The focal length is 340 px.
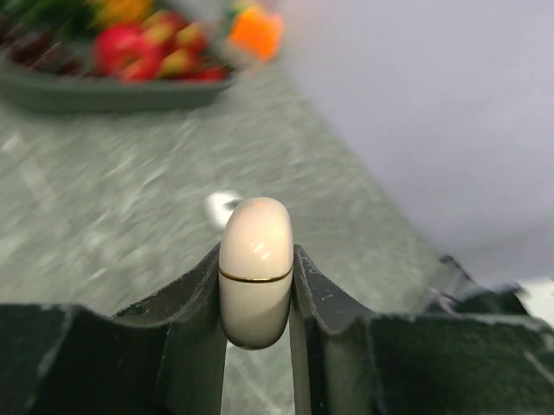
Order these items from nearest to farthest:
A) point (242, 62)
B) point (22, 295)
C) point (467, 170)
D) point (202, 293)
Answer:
point (202, 293) < point (22, 295) < point (467, 170) < point (242, 62)

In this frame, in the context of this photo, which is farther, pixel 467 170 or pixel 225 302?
pixel 467 170

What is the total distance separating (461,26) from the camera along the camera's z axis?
0.61m

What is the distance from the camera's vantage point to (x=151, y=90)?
16.22 inches

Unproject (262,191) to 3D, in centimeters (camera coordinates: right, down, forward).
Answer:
(-2.0, -2.7, 50.8)

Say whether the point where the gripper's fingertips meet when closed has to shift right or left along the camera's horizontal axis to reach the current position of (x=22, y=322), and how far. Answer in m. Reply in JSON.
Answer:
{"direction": "left", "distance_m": 0.019}

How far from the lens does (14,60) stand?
33.4 cm

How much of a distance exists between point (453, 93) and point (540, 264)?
0.36 meters

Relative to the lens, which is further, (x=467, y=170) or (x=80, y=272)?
(x=467, y=170)

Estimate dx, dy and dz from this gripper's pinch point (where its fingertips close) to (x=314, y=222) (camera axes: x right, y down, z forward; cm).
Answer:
(6.7, 0.3, 38.5)

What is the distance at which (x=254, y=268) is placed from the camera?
0.314 ft

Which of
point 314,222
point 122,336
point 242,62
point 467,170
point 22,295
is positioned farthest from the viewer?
point 242,62

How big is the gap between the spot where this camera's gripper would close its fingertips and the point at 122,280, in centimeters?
22.1

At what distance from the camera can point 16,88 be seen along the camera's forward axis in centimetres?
32.1

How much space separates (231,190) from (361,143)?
0.42 meters

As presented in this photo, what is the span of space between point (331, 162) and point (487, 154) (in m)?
0.29

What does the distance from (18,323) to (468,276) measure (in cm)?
81.7

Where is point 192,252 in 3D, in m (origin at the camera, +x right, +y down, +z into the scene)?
(-0.092, 0.048, 0.376)

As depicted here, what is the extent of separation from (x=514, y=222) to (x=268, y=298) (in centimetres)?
70.5

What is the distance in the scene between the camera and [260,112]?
64.8 cm

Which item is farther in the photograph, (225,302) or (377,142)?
(377,142)

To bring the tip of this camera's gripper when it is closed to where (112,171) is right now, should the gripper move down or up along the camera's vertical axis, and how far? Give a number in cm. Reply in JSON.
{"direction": "up", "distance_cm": 6.1}

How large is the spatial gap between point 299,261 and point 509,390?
88 mm

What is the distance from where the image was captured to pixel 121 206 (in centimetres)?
36.2

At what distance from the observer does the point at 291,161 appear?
0.60 metres

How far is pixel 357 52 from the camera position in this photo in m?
0.74

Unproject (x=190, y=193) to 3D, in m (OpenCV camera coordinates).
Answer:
(-0.107, -0.021, 0.428)
